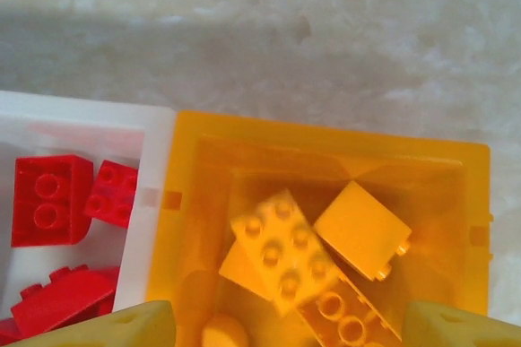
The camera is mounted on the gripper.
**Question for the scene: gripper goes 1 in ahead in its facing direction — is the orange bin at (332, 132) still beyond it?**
yes

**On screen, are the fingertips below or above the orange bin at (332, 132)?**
below

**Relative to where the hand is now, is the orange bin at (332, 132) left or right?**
right

